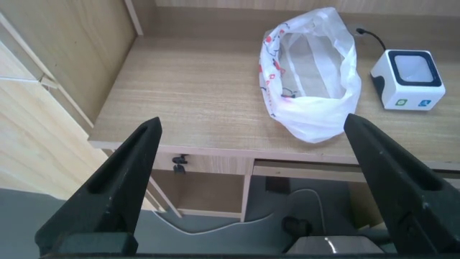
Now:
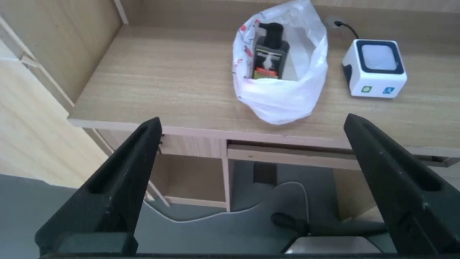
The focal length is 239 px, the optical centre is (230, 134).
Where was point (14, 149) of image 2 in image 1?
[24, 166]
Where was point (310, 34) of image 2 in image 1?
[336, 44]
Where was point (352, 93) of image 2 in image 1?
[385, 107]
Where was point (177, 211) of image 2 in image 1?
[190, 223]
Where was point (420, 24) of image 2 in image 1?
[444, 30]
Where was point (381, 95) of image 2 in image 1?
[416, 108]
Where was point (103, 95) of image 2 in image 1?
[124, 113]
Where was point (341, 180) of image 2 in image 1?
[356, 187]
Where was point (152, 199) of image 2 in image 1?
[164, 211]
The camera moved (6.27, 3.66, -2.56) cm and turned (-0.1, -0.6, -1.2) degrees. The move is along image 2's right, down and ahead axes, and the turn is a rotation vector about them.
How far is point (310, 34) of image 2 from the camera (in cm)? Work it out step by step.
In image 1: (336, 44)
Lens distortion: small
Corrected for the turn = (336, 44) rotated by (0.1, 0.6, 1.2) degrees = (341, 45)
Shift in x = 341 - 310 = 31 px
Pixels from centre = 341 - 230 = 111 px
Depth = (focal length * move right - pixels from centre * move ahead) / shift = (239 * 6.27 - 111 * (-2.56)) / 31 = (1498.53 - (-284.16)) / 31 = 1782.69 / 31 = 57.5 cm
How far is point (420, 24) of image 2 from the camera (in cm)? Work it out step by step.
In image 1: (444, 30)
Lens distortion: small
Corrected for the turn = (444, 30) rotated by (0.1, 0.6, 1.2) degrees = (451, 33)
Shift in x = 451 - 420 = 31 px
Pixels from centre = 451 - 230 = 221 px
Depth = (focal length * move right - pixels from centre * move ahead) / shift = (239 * 6.27 - 221 * (-2.56)) / 31 = (1498.53 - (-565.76)) / 31 = 2064.29 / 31 = 66.6 cm
